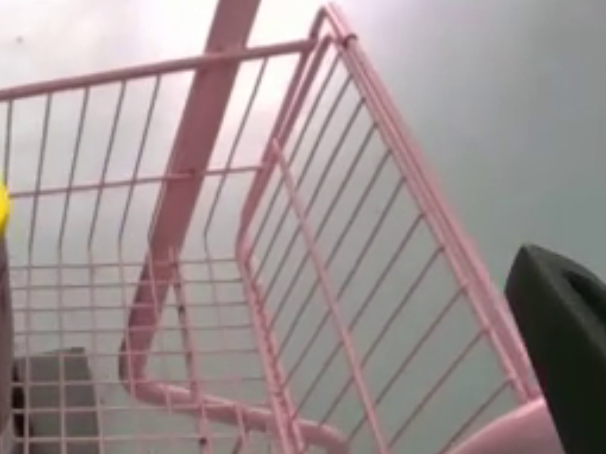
i need the depth for the spot at pixel column 590, row 419

0.3 feet

From the camera's point of view, is the spot at pixel column 476, row 43 more than 10 feet away? True or false?

false

Estimate the distance that separates the spot at pixel column 488, row 124 and the spot at pixel column 497, row 186.

0.7 feet

i need the depth for the spot at pixel column 488, row 124

6.0 feet

Find the depth of the spot at pixel column 562, row 198.

5.6 feet

What's the range from the camera to the spot at pixel column 490, row 158?

5.8 feet

